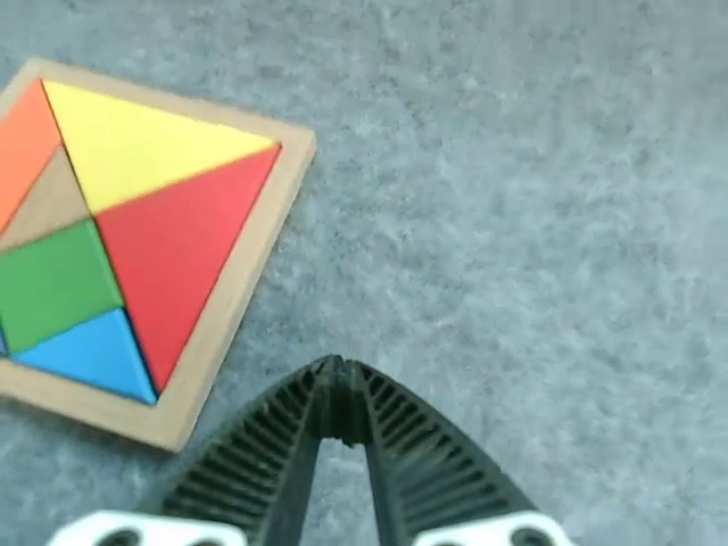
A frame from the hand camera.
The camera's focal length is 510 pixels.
- the spot at pixel (x=432, y=482) depth: 86 mm
- the spot at pixel (x=130, y=222) depth estimate: 172 mm
- distance from the spot at pixel (x=551, y=232) to the spot at pixel (x=23, y=266): 178 mm
- 3D distance between the spot at pixel (x=709, y=167) and the spot at pixel (x=130, y=222): 217 mm
